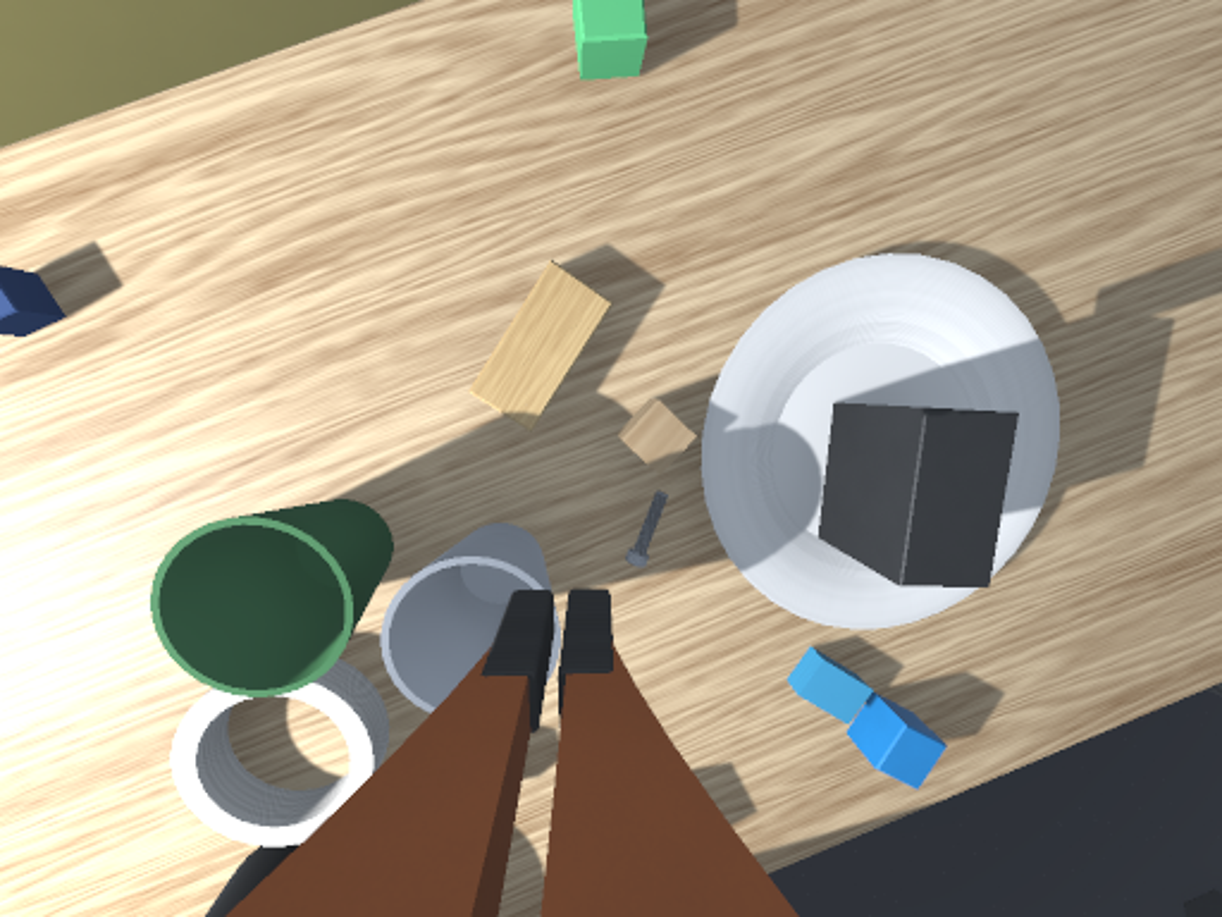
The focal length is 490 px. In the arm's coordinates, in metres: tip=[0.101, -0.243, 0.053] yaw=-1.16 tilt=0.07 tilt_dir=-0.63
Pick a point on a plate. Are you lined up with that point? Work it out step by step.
Plate: pixel (865, 357)
Where the gripper would land: (564, 489)
Error right in the image ≈ 0.170 m
Error up in the image ≈ 0.071 m
Image right, in the arm's axes = (cos(yaw), sin(yaw)) = (cos(-1.16), sin(-1.16)) = (0.399, -0.917)
Image up, in the arm's axes = (-sin(yaw), cos(yaw)) = (0.917, 0.399)
Move = error right · image right + error up · image up = 0.170 · (0.399, -0.917) + 0.071 · (0.917, 0.399) = (0.133, -0.128) m
Target = tip + move = (0.101, -0.243) + (0.133, -0.128) = (0.234, -0.371) m
Distance to move = √(0.133² + (-0.128)²) = 0.185 m
Lined up (within 0.02 m)? 0.185 ≥ 0.02, so no
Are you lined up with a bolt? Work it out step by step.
Bolt: pixel (647, 531)
Where the gripper would land: (564, 489)
Error right in the image ≈ 0.046 m
Error up in the image ≈ -0.024 m
Image right, in the arm's axes = (cos(yaw), sin(yaw)) = (cos(-1.16), sin(-1.16)) = (0.399, -0.917)
Image up, in the arm's axes = (-sin(yaw), cos(yaw)) = (0.917, 0.399)
Move = error right · image right + error up · image up = 0.046 · (0.399, -0.917) + (-0.024) · (0.917, 0.399) = (-0.004, -0.052) m
Target = tip + move = (0.101, -0.243) + (-0.004, -0.052) = (0.097, -0.295) m
Distance to move = √((-0.004)² + (-0.052)²) = 0.052 m
Lined up (within 0.02 m)? 0.052 ≥ 0.02, so no
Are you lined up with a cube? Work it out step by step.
Cube: pixel (655, 435)
Where the gripper would land: (564, 489)
Error right in the image ≈ 0.046 m
Error up in the image ≈ 0.031 m
Image right, in the arm's axes = (cos(yaw), sin(yaw)) = (cos(-1.16), sin(-1.16)) = (0.399, -0.917)
Image up, in the arm's axes = (-sin(yaw), cos(yaw)) = (0.917, 0.399)
Move = error right · image right + error up · image up = 0.046 · (0.399, -0.917) + 0.031 · (0.917, 0.399) = (0.047, -0.030) m
Target = tip + move = (0.101, -0.243) + (0.047, -0.030) = (0.148, -0.273) m
Distance to move = √(0.047² + (-0.030)²) = 0.056 m
Lined up (within 0.02 m)? 0.056 ≥ 0.02, so no
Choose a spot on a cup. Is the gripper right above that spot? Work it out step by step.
Cup: pixel (459, 610)
Where the gripper would land: (564, 489)
Error right in the image ≈ -0.056 m
Error up in the image ≈ -0.058 m
Image right, in the arm's axes = (cos(yaw), sin(yaw)) = (cos(-1.16), sin(-1.16)) = (0.399, -0.917)
Image up, in the arm's axes = (-sin(yaw), cos(yaw)) = (0.917, 0.399)
Move = error right · image right + error up · image up = -0.056 · (0.399, -0.917) + (-0.058) · (0.917, 0.399) = (-0.076, 0.028) m
Target = tip + move = (0.101, -0.243) + (-0.076, 0.028) = (0.025, -0.215) m
Distance to move = √((-0.076)² + 0.028²) = 0.081 m
Lined up (within 0.02 m)? 0.081 ≥ 0.02, so no
